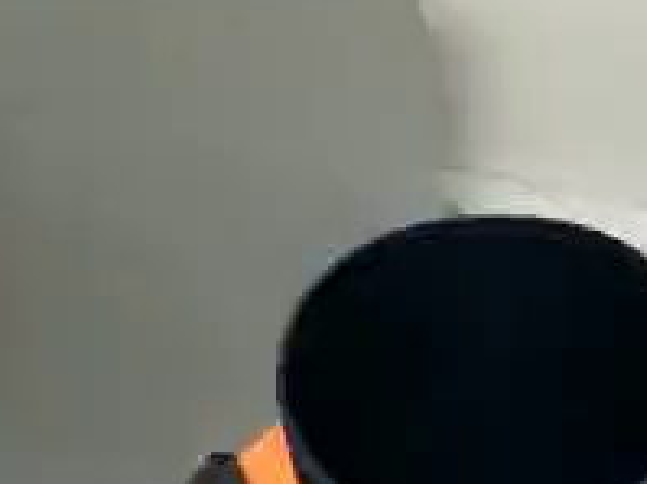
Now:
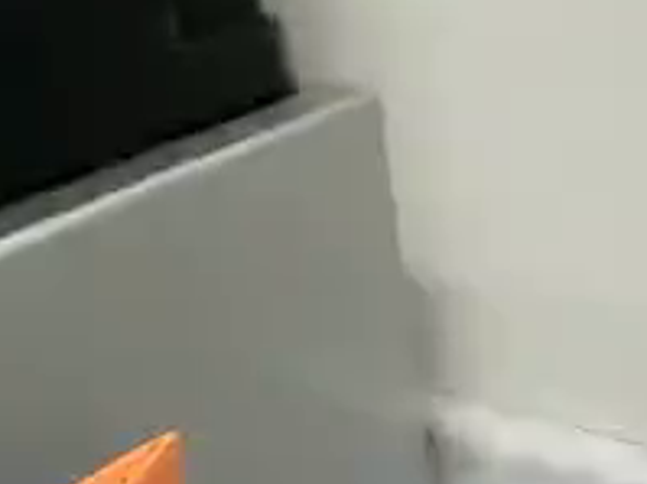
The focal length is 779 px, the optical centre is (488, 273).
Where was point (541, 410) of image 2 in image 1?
[583, 183]
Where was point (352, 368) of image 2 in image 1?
[359, 82]
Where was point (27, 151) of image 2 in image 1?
out of view
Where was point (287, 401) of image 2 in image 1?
[277, 101]
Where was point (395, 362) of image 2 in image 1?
[412, 91]
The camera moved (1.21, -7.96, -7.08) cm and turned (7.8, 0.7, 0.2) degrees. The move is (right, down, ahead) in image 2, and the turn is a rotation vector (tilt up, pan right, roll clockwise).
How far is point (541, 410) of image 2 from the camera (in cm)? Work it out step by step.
Same point in image 1: (583, 183)
Lens distortion: small
Corrected for the turn = (583, 183) rotated by (-7.8, -0.7, -0.2) degrees = (573, 289)
Shift in y = 289 − 410 = -121 px
Pixels from centre = 289 − 273 = 16 px
Depth = (focal length × move down − pixels from centre × move ahead) / shift = (779 × (-7.96) − 16 × (-7.08)) / (-121) = (-6200.84 − (-113.28)) / (-121) = -6087.56 / (-121) = 50.3 cm
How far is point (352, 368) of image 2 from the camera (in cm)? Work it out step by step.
Same point in image 1: (359, 82)
Lens distortion: small
Corrected for the turn = (359, 82) rotated by (-7.8, -0.7, -0.2) degrees = (352, 192)
Shift in y = 192 − 368 = -176 px
Pixels from centre = 192 − 273 = -81 px
Depth = (focal length × move down − pixels from centre × move ahead) / shift = (779 × (-7.96) − (-81) × (-7.08)) / (-176) = (-6200.84 − 573.48) / (-176) = -6774.32 / (-176) = 38.5 cm
